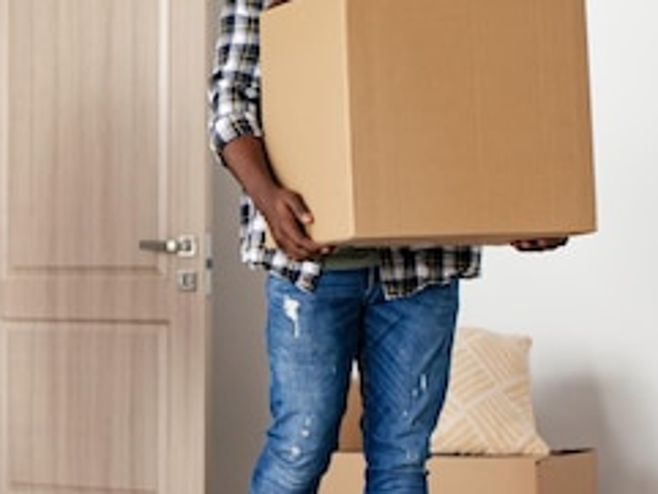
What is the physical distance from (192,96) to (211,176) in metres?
0.44

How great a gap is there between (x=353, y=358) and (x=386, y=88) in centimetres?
56

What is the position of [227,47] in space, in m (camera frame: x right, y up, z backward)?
(-0.16, 0.31, -3.21)

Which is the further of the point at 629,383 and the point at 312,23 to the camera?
the point at 629,383

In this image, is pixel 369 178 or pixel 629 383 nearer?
pixel 369 178

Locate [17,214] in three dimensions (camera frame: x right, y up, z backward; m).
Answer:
(-0.79, 0.08, -5.17)

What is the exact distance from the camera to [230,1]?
322 cm

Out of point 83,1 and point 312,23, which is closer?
point 312,23

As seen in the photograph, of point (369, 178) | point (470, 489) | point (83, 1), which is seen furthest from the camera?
point (83, 1)

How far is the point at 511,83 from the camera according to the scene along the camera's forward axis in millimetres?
2951

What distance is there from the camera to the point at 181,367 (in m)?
4.99

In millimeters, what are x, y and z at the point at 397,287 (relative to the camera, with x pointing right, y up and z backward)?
(103, -63, -3177)

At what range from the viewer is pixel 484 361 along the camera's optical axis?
4504mm

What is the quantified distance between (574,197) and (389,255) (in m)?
0.32

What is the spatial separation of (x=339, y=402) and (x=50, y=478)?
2008mm

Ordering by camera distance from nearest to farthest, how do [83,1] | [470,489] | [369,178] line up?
[369,178] → [470,489] → [83,1]

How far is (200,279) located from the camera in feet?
16.3

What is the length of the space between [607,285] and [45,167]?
1.41m

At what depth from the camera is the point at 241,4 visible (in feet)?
10.5

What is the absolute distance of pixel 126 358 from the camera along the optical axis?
5044 mm

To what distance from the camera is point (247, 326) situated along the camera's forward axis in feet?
18.8

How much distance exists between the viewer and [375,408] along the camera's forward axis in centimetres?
327

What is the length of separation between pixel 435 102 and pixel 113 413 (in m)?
2.34
